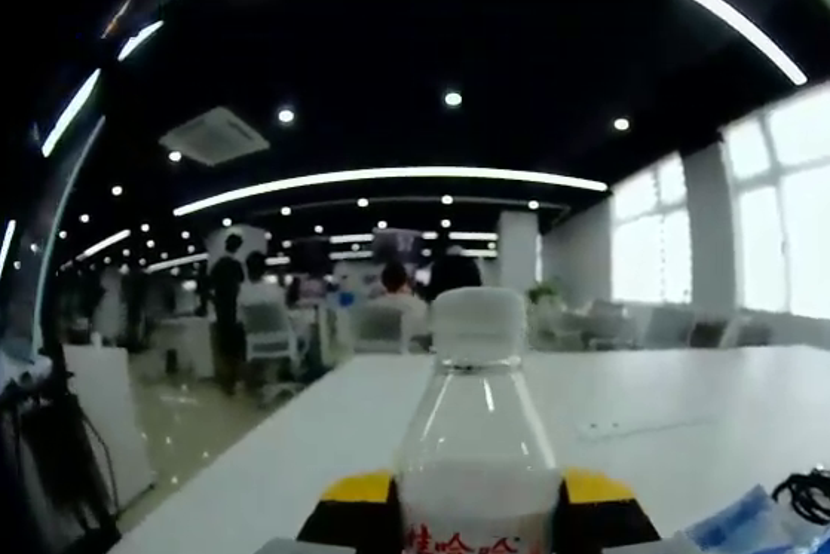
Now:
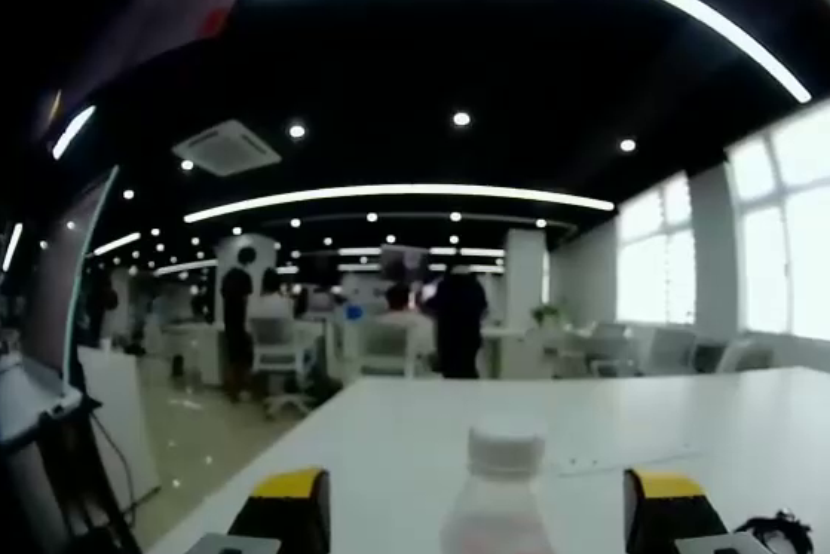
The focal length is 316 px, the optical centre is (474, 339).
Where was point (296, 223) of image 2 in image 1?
[286, 211]
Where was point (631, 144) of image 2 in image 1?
[625, 124]
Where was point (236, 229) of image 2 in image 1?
[226, 220]
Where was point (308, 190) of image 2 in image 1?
[297, 177]
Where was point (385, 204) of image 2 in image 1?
[375, 189]
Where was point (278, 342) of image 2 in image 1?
[270, 329]
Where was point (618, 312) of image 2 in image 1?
[614, 292]
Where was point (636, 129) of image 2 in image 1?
[629, 110]
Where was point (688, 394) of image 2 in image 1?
[689, 367]
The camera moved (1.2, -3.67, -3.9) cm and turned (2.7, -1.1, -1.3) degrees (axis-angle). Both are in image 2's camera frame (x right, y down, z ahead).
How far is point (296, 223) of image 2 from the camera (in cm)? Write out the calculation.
Match in image 1: (286, 211)
Lens distortion: too large to triangulate
Estimated depth ≈ 481.3 cm
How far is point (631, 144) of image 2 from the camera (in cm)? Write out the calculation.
Match in image 1: (625, 124)
Lens distortion: too large to triangulate
Estimated depth ≈ 227.8 cm
